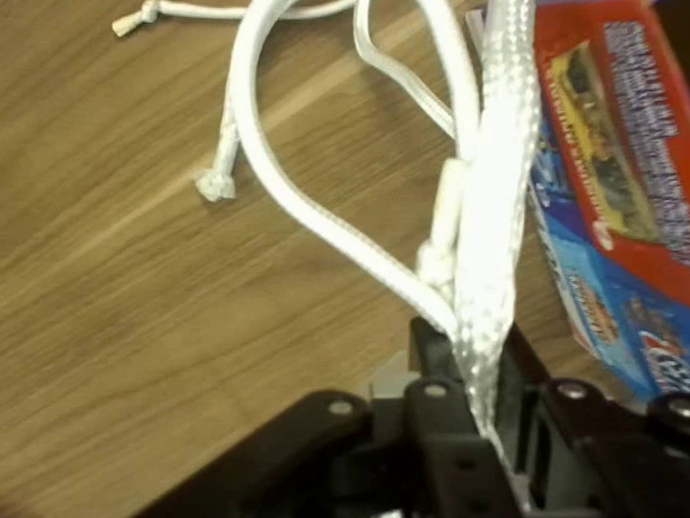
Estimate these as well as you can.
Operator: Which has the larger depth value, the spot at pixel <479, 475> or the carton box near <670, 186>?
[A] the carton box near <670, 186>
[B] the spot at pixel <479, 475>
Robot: [A]
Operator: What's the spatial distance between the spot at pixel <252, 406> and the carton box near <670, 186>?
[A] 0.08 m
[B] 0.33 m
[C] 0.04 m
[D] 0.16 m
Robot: [B]
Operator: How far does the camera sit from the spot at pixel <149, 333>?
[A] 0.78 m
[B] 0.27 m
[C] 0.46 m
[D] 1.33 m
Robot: [C]
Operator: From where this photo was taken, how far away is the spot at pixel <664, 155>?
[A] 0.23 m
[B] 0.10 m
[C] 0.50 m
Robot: [A]
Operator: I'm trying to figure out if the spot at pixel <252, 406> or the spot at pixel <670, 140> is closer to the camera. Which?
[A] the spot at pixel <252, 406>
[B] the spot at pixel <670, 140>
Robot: [B]
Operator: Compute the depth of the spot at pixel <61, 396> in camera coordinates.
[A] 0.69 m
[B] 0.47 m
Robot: [B]
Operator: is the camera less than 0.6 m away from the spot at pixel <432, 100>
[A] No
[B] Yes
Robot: [B]
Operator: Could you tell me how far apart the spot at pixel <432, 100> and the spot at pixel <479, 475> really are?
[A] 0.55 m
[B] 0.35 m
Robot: [B]
